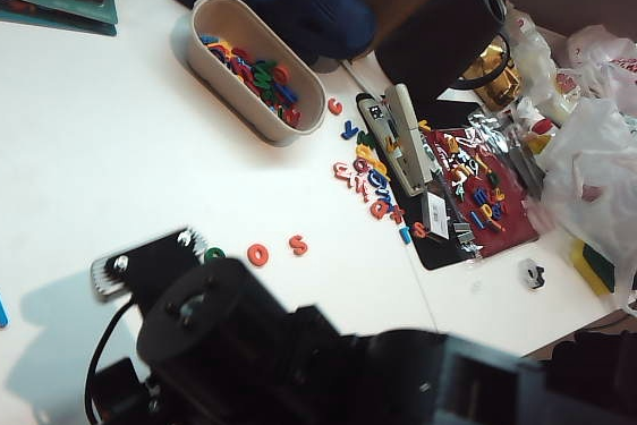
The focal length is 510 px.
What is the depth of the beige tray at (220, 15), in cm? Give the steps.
True size ≈ 19.0 cm
Opposite edges: (193, 10), (313, 130)
Size in pixels = √((313 − 193)² + (130 − 10)²) = 170 px
Distance from the camera = focal length × true size / size in pixels = 510 × 19.0 / 170 = 57.0 cm
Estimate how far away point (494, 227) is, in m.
0.86
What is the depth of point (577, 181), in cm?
95.2
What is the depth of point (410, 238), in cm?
72.4
